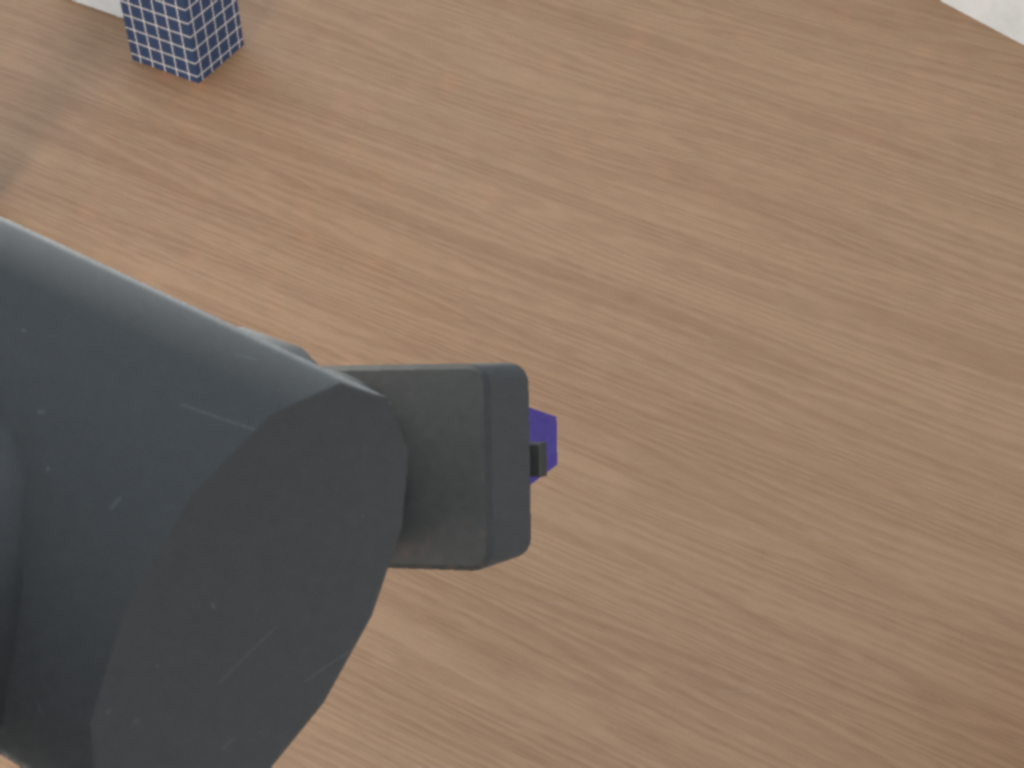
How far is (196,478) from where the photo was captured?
286 millimetres

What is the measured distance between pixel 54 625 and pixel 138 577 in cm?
1.9

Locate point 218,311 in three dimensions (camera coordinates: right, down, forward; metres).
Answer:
(-0.382, -0.094, 2.100)

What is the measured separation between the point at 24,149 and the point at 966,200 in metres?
1.345

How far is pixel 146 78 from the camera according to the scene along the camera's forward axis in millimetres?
2454

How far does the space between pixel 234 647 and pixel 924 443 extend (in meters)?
1.704

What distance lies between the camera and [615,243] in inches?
86.03

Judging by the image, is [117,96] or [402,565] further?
[117,96]

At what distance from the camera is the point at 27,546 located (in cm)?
28.8

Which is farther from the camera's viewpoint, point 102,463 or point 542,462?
point 542,462

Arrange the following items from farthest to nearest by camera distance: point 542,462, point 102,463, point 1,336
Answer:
point 542,462 > point 1,336 > point 102,463

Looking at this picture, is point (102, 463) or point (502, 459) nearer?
point (102, 463)

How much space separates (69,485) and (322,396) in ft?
0.165

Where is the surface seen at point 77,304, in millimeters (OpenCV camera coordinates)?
(-86, -16, 320)

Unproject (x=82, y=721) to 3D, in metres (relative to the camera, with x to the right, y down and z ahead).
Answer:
(-0.076, 0.060, 0.285)

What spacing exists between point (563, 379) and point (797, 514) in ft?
1.125

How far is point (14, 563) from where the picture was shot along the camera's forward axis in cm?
28.7

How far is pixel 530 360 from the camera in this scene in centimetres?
203.4

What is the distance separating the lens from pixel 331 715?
1.680m

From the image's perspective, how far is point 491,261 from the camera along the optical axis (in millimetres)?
2162

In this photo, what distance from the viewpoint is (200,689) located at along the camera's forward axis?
1.031 feet

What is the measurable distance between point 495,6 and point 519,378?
7.226 ft

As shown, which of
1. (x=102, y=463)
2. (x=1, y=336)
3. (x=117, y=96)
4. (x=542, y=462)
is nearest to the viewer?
(x=102, y=463)
